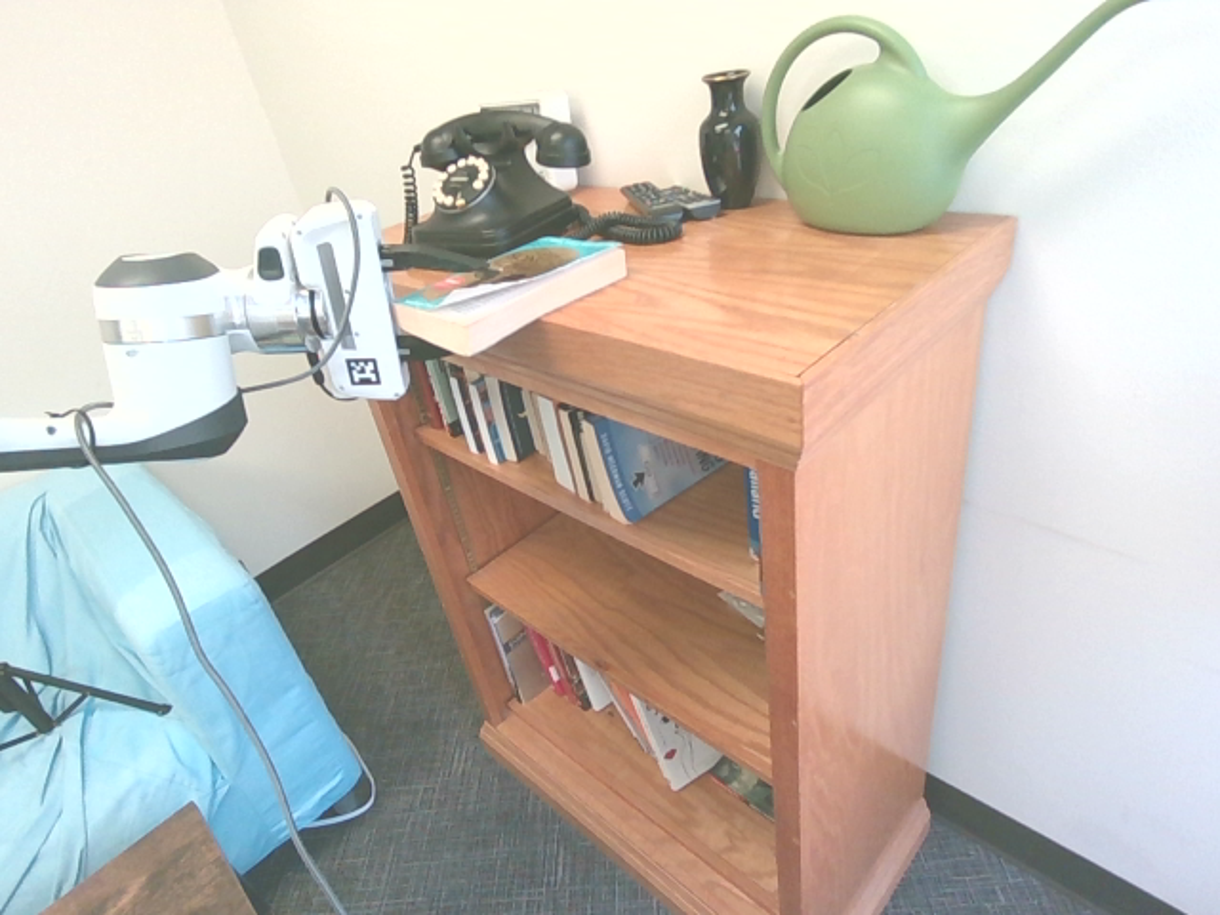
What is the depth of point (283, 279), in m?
0.685
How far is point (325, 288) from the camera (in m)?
0.712
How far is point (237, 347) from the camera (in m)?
0.725
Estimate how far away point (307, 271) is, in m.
0.692
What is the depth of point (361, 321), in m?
0.730
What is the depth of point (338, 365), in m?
0.757
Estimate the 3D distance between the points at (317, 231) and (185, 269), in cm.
11.3
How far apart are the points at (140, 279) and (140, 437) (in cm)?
12.8
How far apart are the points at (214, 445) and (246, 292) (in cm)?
14.8
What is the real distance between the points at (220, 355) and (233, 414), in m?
0.053
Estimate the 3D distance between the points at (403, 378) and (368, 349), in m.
0.048
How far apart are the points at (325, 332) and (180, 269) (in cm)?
13.5
